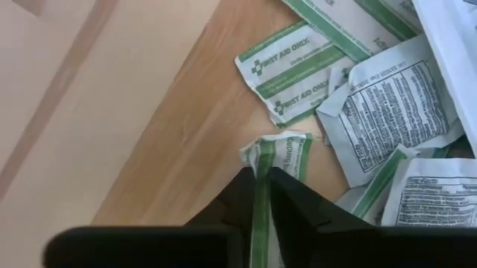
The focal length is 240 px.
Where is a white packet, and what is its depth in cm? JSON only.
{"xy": [398, 111], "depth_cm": 7.8}
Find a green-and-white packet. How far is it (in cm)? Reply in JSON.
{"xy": [285, 65], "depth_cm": 8.0}
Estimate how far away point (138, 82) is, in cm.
8.3
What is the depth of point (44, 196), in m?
0.084
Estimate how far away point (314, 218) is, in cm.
6.2
